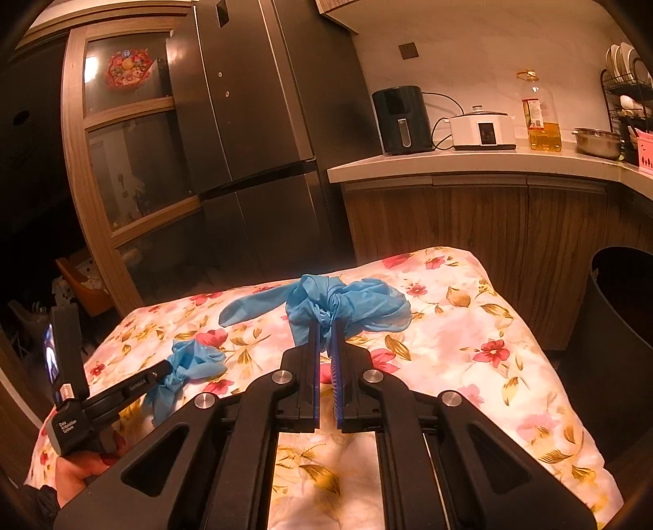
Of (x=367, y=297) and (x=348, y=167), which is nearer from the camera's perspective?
(x=367, y=297)

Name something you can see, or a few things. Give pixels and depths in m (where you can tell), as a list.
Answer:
- cloth (469, 346): 0.230 m
- wooden counter (469, 162): 0.560 m
- dark fridge (253, 122): 0.730 m
- black trash bin (620, 317)

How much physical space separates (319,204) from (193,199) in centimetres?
77.4

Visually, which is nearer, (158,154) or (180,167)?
(158,154)

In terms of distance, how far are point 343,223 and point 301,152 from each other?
0.306m

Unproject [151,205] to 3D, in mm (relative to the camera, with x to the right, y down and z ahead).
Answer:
(-868, -307, 1019)

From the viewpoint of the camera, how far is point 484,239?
650 mm

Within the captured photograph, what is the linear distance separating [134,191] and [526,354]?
1.429 meters

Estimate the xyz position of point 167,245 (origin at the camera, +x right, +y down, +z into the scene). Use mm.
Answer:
(-796, -106, 1091)

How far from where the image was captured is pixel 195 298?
47.2cm

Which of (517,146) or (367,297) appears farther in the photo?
(517,146)

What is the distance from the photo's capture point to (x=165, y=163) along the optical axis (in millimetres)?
1055

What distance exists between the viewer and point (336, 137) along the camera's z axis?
2.809 ft

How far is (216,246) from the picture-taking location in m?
1.225

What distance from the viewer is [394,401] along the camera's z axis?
0.066 metres

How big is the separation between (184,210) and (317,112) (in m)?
0.820

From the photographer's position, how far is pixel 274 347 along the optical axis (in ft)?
0.951

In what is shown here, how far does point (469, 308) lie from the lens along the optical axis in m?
0.282
